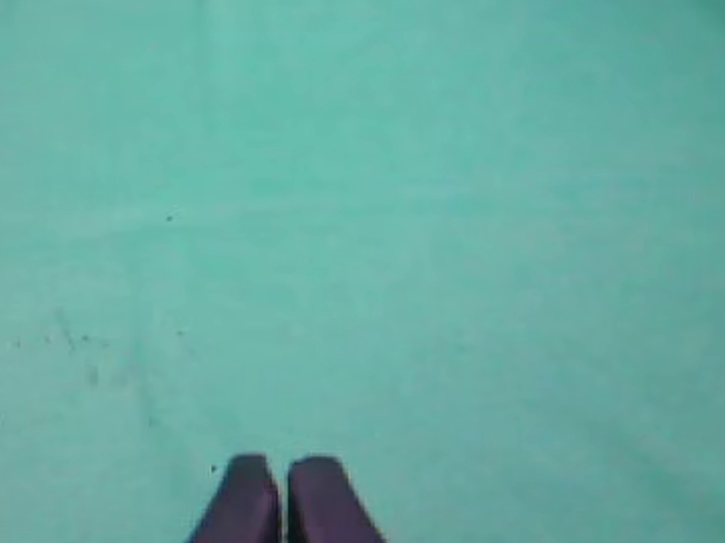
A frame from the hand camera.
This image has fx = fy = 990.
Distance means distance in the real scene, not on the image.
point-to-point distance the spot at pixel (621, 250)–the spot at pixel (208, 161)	175 millimeters.
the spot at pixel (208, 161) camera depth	423 millimeters.
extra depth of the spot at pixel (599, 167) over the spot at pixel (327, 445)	92 millimeters.
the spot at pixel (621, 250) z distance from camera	355 millimeters.
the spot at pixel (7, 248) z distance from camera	388 millimeters.
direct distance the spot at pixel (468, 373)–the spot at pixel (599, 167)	119 millimeters.
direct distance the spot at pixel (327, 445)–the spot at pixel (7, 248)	170 millimeters.
